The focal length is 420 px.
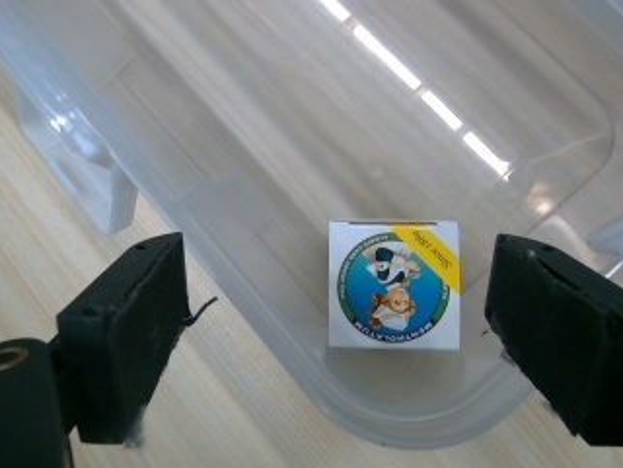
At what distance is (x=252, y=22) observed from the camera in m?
0.231

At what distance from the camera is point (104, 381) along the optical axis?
66 millimetres

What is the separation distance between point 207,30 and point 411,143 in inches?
5.05

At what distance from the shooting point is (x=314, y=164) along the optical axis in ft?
0.726

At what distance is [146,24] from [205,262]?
18.2 cm

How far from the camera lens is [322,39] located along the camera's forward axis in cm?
22.7

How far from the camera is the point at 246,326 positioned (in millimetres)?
217

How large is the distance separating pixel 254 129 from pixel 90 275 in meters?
0.118

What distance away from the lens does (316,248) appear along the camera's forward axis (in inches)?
8.55

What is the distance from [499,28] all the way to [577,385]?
208 mm

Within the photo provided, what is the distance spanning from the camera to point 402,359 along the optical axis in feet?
0.688

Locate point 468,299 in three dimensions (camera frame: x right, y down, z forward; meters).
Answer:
(0.077, 0.032, 0.210)

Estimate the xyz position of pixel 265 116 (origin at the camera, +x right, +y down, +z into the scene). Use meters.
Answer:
(-0.024, -0.063, 0.225)

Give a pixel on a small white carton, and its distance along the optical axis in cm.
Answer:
[392,283], 14.7 cm

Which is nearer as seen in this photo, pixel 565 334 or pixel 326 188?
pixel 565 334

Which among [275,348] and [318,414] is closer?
[275,348]

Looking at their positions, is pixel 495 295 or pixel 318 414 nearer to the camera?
pixel 495 295

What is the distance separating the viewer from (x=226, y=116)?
227mm
